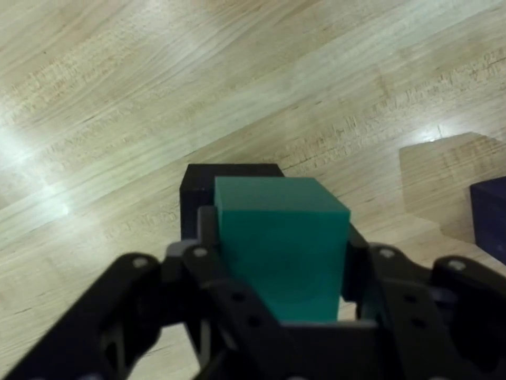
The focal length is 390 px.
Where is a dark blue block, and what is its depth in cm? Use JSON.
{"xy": [497, 194], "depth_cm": 25.7}
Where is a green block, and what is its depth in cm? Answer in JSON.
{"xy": [283, 220], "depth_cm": 13.4}
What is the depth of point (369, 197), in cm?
28.9
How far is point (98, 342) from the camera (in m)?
0.085
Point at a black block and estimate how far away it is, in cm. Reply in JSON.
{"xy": [197, 188], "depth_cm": 22.4}
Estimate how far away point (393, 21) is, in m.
0.254
